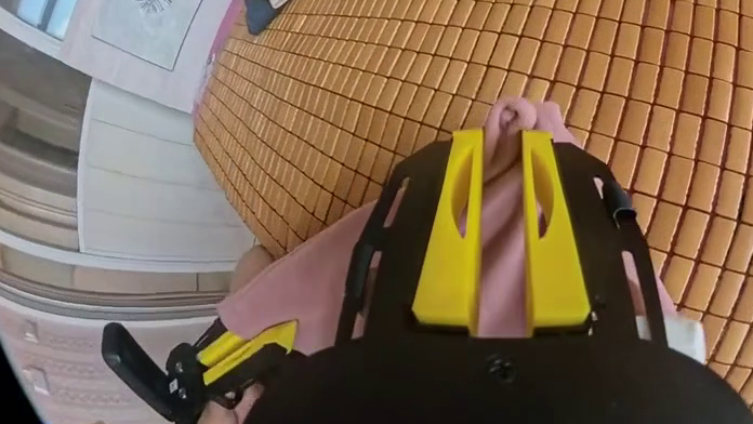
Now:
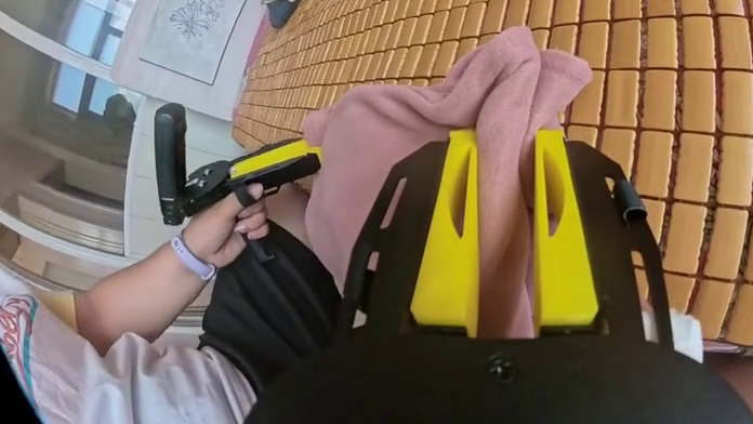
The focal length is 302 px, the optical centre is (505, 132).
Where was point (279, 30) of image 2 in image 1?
[256, 37]
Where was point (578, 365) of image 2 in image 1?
on the gripper
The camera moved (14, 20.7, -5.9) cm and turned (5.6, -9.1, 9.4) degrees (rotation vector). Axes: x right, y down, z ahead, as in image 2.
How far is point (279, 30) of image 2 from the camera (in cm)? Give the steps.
In image 1: (256, 37)
Lens distortion: too large to triangulate
Depth ≈ 68.3 cm
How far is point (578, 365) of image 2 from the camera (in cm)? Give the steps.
In image 1: it moves with the camera, so can't triangulate
Depth ≈ 4.4 cm
